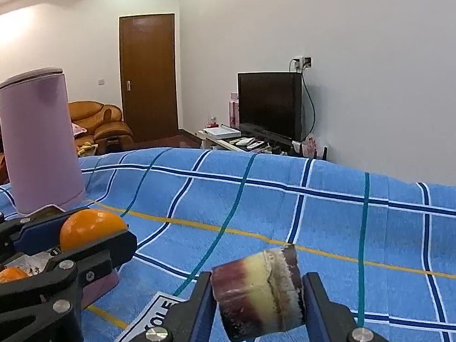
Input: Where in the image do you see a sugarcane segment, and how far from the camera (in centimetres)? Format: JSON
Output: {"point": [259, 296], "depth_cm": 10}
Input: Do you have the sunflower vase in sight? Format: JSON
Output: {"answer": false}
